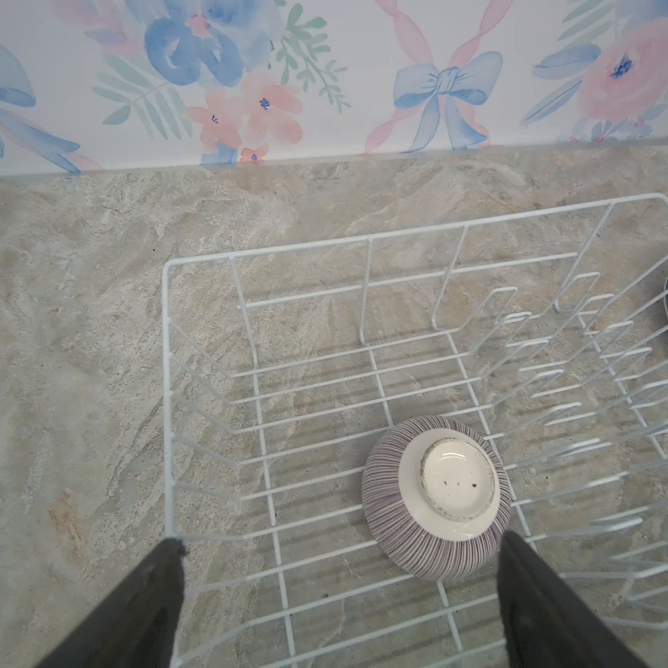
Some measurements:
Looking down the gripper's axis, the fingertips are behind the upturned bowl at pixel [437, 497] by 11.4 cm.
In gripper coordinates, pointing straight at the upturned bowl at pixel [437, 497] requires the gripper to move down.
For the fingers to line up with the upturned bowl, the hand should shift 7.1 cm right.
